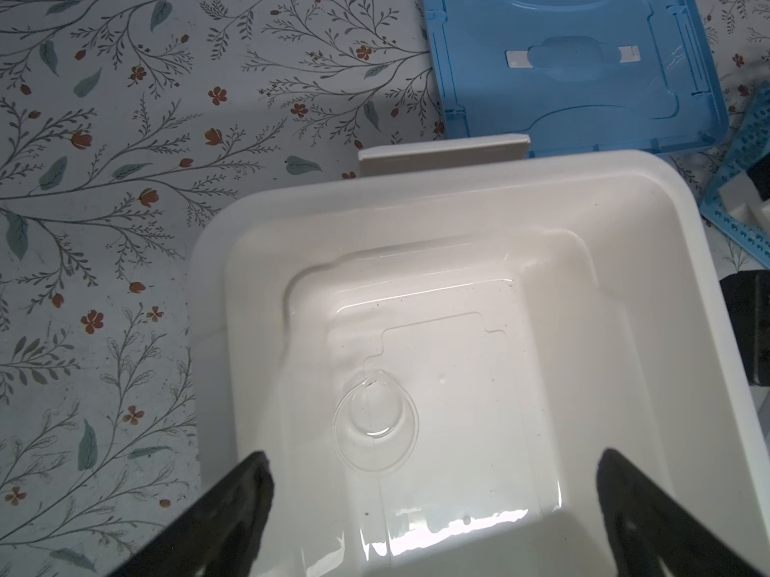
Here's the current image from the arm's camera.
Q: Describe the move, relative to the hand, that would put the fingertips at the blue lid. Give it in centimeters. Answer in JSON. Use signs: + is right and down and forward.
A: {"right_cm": 16.3, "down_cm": -12.3, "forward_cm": 37.6}
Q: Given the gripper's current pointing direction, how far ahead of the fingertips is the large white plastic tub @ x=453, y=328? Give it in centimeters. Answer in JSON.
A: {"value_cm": 20.2}
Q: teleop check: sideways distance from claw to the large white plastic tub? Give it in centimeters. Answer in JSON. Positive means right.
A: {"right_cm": 2.3}
